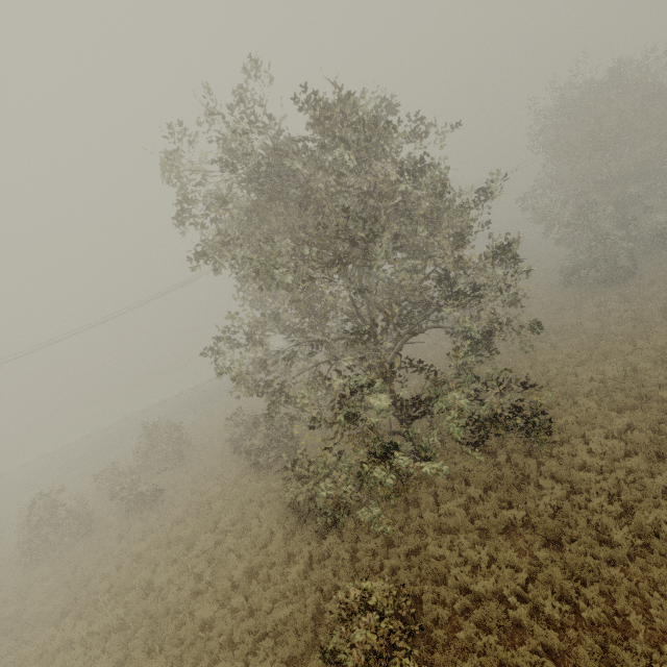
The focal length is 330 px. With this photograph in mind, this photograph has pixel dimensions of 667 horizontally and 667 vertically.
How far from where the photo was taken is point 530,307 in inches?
1017

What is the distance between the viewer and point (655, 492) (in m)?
9.43

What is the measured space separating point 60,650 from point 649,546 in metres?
18.2

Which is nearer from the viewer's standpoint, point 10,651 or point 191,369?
point 10,651

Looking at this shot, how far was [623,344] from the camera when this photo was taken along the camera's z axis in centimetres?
1686

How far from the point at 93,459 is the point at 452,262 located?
108 feet

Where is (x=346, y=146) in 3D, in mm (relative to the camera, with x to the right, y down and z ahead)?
(298, -4279, 7629)

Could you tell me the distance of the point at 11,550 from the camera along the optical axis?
65.2ft

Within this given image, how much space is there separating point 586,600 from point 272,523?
10.5 meters

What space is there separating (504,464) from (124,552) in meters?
17.1

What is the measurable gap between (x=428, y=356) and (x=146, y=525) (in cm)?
1969

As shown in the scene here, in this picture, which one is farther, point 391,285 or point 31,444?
point 31,444

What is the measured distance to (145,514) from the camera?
701 inches

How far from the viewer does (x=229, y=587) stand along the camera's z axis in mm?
11422

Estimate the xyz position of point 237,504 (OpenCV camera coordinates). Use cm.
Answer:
(-447, 795, 1547)

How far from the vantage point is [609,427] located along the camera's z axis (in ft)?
39.5

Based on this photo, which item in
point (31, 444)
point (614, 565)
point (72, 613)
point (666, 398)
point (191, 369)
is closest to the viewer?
point (614, 565)

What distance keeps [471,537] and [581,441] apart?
5.67 meters

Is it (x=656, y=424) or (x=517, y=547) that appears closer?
(x=517, y=547)

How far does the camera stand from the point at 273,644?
9141 mm

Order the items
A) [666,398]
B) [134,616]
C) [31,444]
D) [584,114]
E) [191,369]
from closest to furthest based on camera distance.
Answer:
[134,616]
[666,398]
[584,114]
[31,444]
[191,369]
